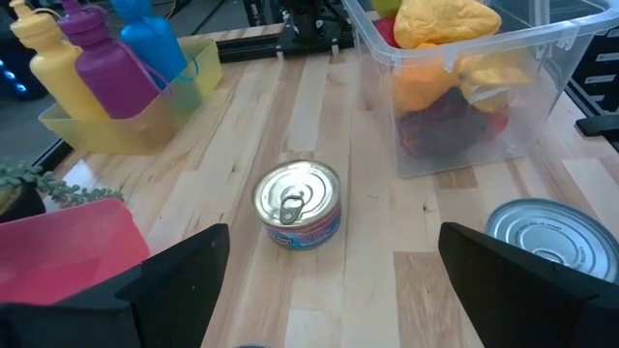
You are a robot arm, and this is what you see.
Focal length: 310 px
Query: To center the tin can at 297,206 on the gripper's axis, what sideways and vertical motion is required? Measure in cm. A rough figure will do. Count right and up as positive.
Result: (-2, -7)
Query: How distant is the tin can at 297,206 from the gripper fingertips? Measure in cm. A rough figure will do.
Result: 18
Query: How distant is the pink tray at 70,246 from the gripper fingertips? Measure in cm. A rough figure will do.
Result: 35
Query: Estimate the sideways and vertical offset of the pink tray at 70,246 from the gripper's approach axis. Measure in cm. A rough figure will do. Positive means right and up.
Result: (-27, -13)
